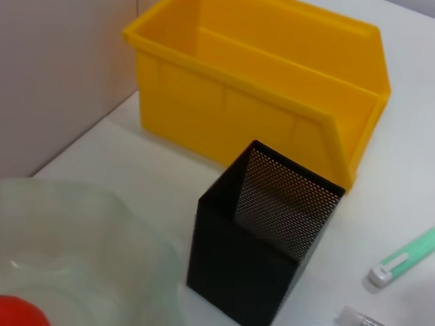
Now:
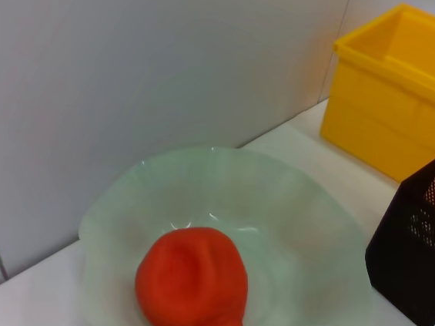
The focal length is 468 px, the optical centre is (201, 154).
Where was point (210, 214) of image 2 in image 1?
[11, 261]
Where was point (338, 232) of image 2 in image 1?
[153, 258]
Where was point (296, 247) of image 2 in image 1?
[115, 279]
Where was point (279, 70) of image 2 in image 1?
[72, 68]
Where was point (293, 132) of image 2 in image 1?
[113, 130]
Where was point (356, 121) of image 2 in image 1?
[171, 111]
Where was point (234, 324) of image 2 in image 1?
out of view
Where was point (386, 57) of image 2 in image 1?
[199, 29]
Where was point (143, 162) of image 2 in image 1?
out of view
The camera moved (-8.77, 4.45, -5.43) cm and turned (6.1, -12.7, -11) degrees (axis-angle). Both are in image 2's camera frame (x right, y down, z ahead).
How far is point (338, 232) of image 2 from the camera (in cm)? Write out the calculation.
Match in image 1: (153, 258)
Lens distortion: small
Without the rotation = (153, 258) rotated by (-6.1, 12.7, 11) degrees = (232, 310)
Shift in x = 232 - 338 = -106 px
Pixels from centre = 232 - 201 = 31 px
Depth = (focal length * move right - pixels from centre * move ahead) / shift = (468 * (-8.77) - 31 * (-5.43)) / (-106) = (-4104.36 - (-168.33)) / (-106) = -3936.03 / (-106) = 37.1 cm
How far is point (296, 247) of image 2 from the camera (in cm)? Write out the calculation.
Match in image 1: (115, 279)
Lens distortion: small
Without the rotation = (115, 279) rotated by (-6.1, 12.7, 11) degrees = (191, 321)
Shift in x = 191 - 296 = -105 px
Pixels from centre = 191 - 201 = -10 px
Depth = (focal length * move right - pixels from centre * move ahead) / shift = (468 * (-8.77) - (-10) * (-5.43)) / (-105) = (-4104.36 - 54.3) / (-105) = -4158.66 / (-105) = 39.6 cm
